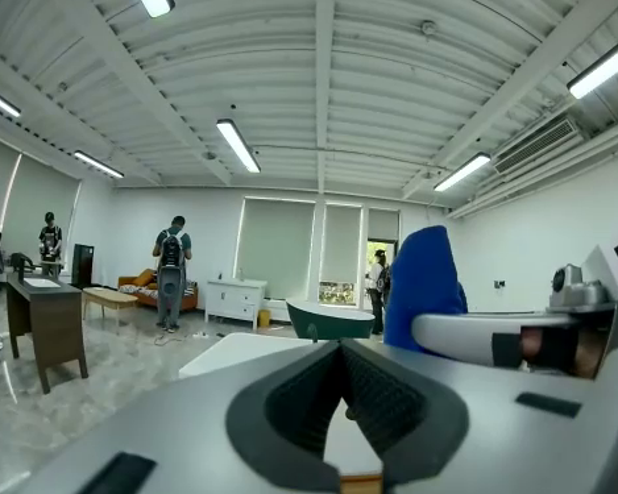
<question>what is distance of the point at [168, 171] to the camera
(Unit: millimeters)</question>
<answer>3859 mm</answer>
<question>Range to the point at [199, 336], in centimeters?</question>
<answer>267.3 cm</answer>
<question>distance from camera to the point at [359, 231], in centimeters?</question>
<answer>415.9 cm</answer>
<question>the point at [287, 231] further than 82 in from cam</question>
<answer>yes</answer>
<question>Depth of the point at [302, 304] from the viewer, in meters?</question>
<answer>2.751 m</answer>
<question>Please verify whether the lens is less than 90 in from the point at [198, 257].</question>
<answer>no</answer>
